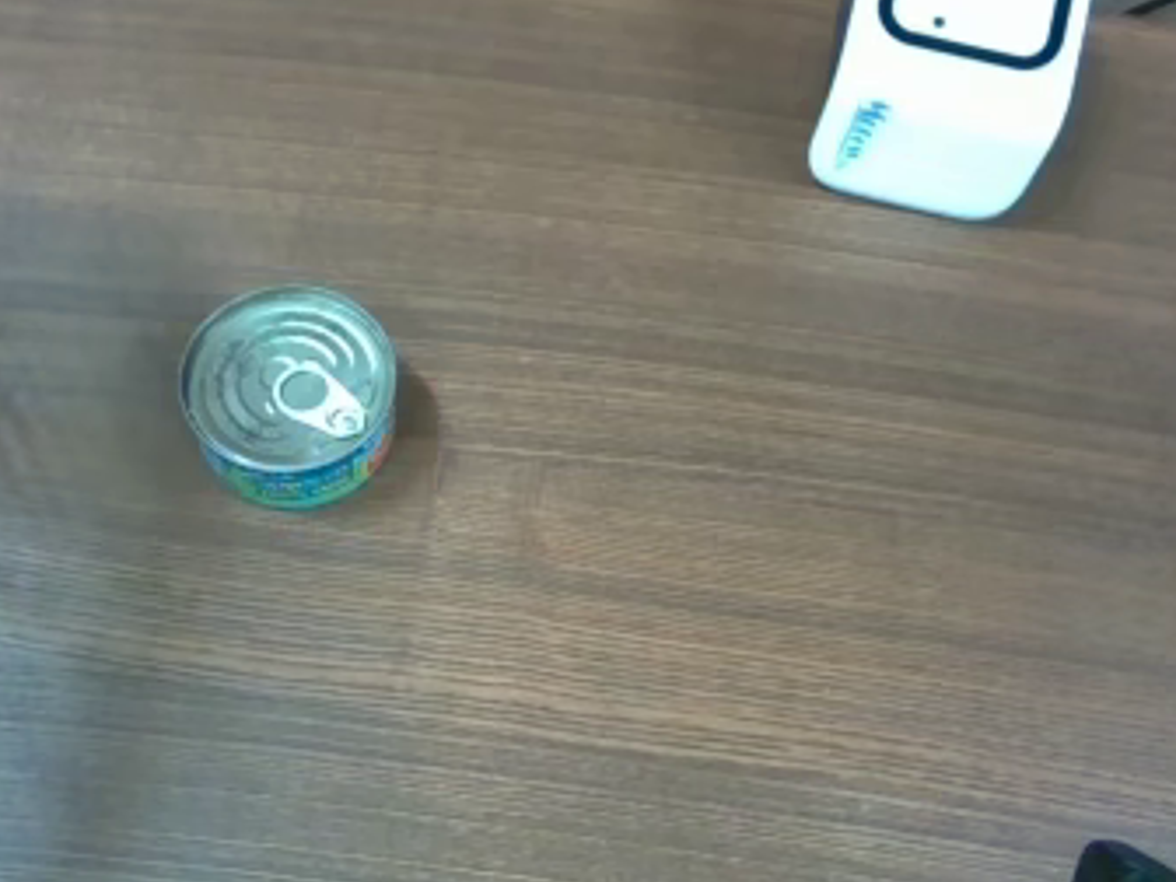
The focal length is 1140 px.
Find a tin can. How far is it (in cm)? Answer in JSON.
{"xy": [288, 362], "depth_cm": 40.0}
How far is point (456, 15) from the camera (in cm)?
52.0
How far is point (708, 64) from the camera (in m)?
0.51
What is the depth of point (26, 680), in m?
0.38
